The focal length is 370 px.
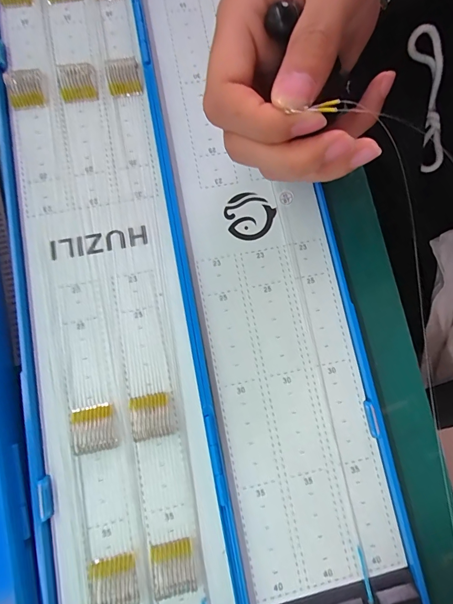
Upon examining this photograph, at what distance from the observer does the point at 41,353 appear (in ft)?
0.683

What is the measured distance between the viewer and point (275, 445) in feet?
0.656

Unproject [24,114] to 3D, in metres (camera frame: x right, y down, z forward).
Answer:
(-0.118, -0.112, 0.217)

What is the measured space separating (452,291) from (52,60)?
0.372 meters

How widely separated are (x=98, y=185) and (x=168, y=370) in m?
0.113

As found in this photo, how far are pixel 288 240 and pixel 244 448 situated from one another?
0.115 metres

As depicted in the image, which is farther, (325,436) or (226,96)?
(325,436)

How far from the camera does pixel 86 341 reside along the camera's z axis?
0.207 m

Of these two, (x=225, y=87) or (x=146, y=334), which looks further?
(x=146, y=334)

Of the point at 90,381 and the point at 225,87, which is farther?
the point at 90,381

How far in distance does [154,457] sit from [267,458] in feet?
0.192

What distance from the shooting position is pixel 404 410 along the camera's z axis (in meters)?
0.205

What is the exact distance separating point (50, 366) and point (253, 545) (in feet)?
0.454

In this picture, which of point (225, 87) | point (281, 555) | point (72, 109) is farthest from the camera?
point (72, 109)

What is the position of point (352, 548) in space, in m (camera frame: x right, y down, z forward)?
(0.065, 0.123, 0.194)

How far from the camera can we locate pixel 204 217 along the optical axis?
210 mm

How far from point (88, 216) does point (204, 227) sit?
0.215 feet

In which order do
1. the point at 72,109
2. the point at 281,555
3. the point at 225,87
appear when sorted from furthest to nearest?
1. the point at 72,109
2. the point at 281,555
3. the point at 225,87

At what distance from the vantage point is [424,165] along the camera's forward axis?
294mm

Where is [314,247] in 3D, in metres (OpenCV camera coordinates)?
(0.052, -0.033, 0.209)

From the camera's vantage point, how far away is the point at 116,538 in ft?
0.647

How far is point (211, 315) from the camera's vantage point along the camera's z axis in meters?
0.206

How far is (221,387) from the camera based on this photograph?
0.665ft
